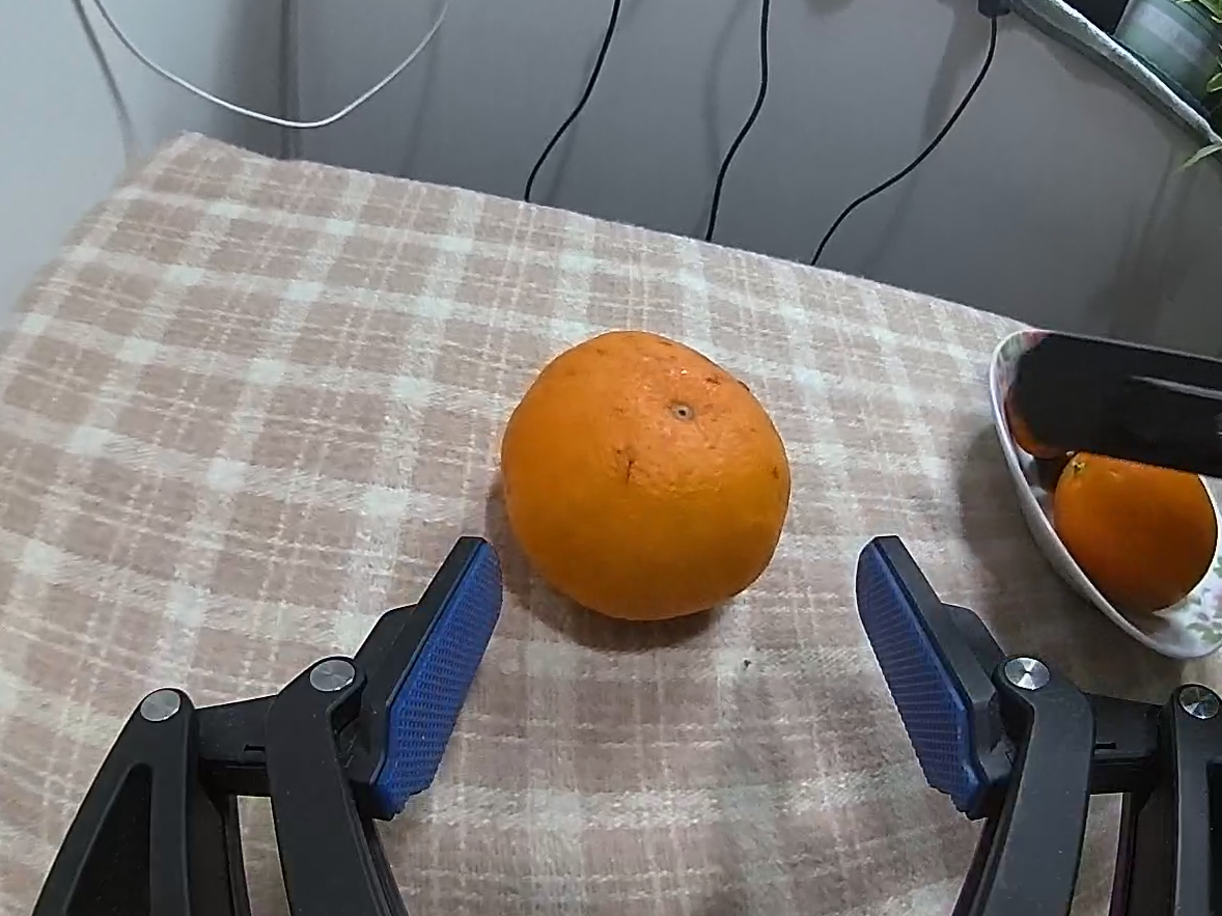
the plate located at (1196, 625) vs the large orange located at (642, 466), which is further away plate
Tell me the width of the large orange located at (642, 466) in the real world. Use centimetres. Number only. 6.9
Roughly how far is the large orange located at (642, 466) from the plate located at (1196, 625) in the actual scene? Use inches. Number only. 10.0
